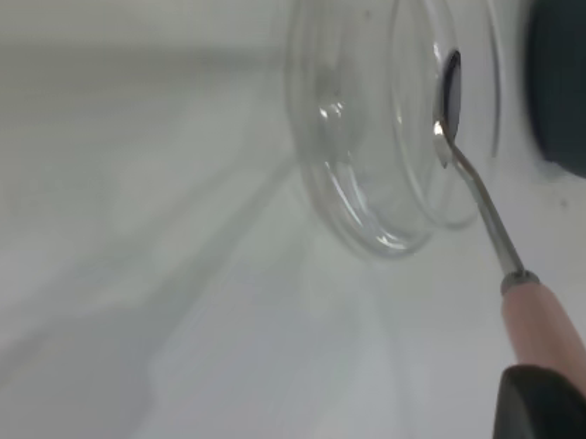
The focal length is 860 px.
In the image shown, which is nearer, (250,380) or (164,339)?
(164,339)

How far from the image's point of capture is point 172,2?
17.7 cm

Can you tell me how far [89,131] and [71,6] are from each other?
0.022 metres

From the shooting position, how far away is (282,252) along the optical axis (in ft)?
0.688

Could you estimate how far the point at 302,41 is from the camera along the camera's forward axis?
0.216 m

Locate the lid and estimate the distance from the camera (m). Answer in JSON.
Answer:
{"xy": [365, 97], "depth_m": 0.243}

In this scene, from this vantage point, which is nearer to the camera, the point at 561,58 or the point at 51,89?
the point at 51,89

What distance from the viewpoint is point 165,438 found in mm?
175

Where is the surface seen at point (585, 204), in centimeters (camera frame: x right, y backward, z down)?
(14.0, -42.3, -0.7)

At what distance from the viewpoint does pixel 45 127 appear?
15.0 centimetres

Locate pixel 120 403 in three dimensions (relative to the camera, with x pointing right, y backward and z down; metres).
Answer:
(-0.033, -0.164, 0.035)

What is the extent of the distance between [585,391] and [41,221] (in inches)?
3.59

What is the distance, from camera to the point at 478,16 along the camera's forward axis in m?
0.312

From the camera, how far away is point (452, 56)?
291 mm

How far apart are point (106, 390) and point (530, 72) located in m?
0.245

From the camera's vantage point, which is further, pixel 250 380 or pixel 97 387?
pixel 250 380

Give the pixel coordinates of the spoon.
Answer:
(500, 253)

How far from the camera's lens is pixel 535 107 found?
1.151 ft

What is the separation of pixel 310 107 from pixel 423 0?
0.076m
